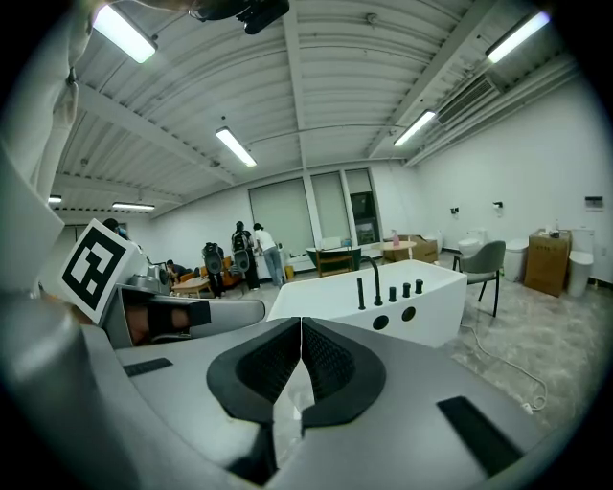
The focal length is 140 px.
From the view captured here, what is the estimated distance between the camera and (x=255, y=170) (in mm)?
3234

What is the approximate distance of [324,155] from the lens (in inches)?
123.11

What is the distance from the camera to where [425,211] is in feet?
10.981

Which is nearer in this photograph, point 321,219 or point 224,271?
point 224,271

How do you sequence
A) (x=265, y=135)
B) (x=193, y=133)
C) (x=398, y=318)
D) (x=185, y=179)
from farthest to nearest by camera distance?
(x=185, y=179)
(x=265, y=135)
(x=193, y=133)
(x=398, y=318)

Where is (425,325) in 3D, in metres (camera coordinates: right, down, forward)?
(0.803, 0.529, 0.731)

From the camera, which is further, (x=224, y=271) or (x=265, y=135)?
(x=224, y=271)

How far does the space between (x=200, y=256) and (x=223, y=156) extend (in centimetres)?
283.6

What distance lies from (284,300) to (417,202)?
14.167ft

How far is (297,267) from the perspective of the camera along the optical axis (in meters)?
3.628

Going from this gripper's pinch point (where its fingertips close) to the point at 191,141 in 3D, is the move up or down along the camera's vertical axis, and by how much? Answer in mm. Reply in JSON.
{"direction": "up", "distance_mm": 1676}

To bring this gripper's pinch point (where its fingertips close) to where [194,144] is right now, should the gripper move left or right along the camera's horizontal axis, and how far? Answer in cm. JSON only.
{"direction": "left", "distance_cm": 174.6}

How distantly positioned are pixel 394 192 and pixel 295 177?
2.647 m

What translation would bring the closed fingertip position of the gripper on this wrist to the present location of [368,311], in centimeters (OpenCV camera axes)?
(35.2, 30.3, 61.6)

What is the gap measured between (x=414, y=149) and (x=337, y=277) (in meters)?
4.138

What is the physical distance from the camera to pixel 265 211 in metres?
3.623

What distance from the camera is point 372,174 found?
11.102ft

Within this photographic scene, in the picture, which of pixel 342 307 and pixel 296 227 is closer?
pixel 342 307

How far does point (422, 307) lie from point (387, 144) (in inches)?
143.84

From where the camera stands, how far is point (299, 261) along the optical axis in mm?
3616

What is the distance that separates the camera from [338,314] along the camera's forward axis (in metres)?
0.751

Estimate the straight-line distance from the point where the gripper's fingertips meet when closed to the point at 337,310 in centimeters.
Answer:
79.3

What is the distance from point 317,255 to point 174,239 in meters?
4.420

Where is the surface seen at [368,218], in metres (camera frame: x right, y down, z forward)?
(1.680, -0.756, 3.666)

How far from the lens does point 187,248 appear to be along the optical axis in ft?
11.913

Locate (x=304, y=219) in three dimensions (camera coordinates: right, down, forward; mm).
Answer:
(-37, -689, 3616)

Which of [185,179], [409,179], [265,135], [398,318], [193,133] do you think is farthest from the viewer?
[409,179]
